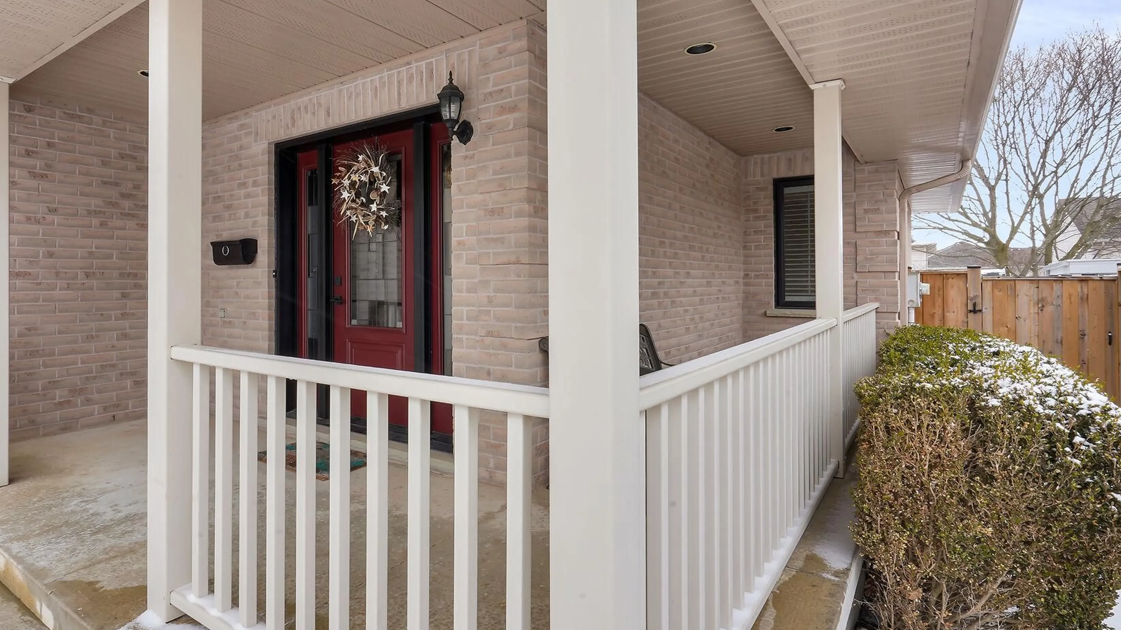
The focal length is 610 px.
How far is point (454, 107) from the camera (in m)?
3.193
